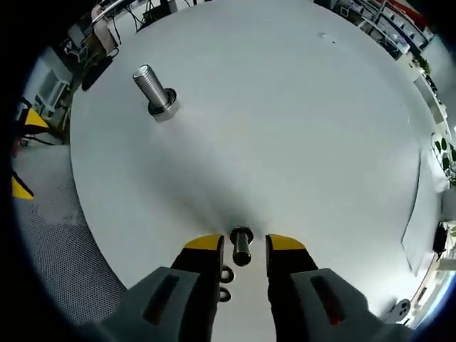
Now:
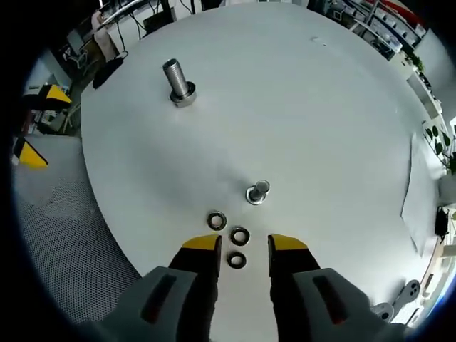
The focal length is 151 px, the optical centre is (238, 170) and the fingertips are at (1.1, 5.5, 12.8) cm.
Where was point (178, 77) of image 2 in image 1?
[153, 86]
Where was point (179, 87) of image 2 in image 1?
[157, 97]
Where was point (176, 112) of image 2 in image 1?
[158, 126]
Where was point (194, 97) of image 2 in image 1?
[176, 107]
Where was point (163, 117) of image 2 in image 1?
[144, 131]
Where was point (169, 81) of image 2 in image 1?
[143, 92]
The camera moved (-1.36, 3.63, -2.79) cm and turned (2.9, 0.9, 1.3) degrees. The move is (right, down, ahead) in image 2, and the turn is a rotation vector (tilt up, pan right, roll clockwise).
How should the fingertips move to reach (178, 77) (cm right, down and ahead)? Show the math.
Same point in image 1: (153, 86)
Lens distortion: too large to triangulate
Depth ~ 13.9 cm
Right of the camera ~ -6.9 cm
Down from the camera ~ -10.7 cm
From the fingertips = (right, down, depth) - fingertips = (-6.9, -10.7, 13.9) - (1.1, 5.5, 12.8) = (-8.0, -16.2, 1.1) cm
Between the fingers? no
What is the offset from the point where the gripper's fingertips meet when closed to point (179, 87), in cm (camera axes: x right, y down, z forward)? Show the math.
Same point in image 1: (157, 97)
Lens distortion: too large to triangulate
Depth ~ 15.3 cm
Right of the camera ~ -7.1 cm
Down from the camera ~ -10.1 cm
From the fingertips = (right, down, depth) - fingertips = (-7.1, -10.1, 15.3) - (1.1, 5.5, 12.8) = (-8.2, -15.6, 2.5) cm
Between the fingers? no
